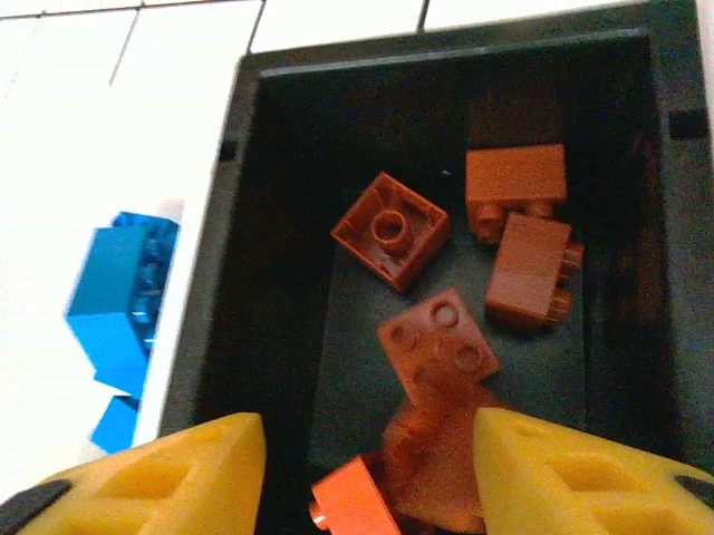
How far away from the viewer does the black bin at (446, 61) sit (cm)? About 11.4 cm.
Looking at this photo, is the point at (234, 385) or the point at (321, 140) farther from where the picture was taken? The point at (321, 140).
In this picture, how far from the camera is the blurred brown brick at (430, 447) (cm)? About 13.4 cm.
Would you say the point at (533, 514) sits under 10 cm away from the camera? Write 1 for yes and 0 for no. 1
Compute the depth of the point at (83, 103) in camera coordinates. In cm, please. About 28.6 cm.
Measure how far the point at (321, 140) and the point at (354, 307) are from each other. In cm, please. About 6.7 cm.
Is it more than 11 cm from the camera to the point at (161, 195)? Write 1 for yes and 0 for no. 1
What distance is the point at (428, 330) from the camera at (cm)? About 14.7 cm.
